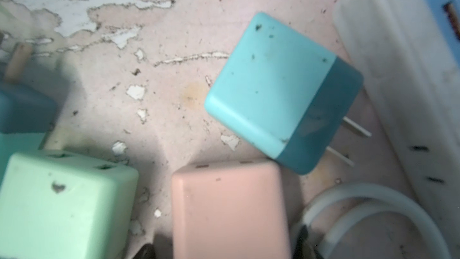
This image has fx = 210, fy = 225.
Prompt: Quick sanity check: is the white power strip closer than 7 centimetres to the end effector tips? (yes/no)
Response: no

